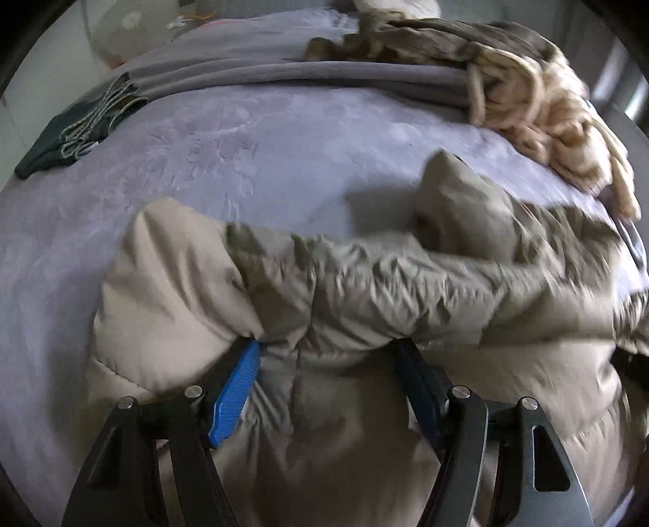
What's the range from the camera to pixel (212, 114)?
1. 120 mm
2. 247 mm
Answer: 2
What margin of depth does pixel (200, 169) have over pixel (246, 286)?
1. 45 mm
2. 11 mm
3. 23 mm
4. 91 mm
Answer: 4
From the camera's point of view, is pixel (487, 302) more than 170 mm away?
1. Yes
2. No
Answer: 2
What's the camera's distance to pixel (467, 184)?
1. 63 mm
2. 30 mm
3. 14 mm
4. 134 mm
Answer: 4
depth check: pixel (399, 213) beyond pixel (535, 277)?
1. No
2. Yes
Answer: 2
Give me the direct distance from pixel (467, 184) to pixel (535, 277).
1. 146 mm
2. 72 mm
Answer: 2
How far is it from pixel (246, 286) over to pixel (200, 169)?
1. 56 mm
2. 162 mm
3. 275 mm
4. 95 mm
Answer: 2
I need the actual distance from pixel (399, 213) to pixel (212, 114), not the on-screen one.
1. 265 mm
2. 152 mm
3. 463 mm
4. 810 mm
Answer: 1
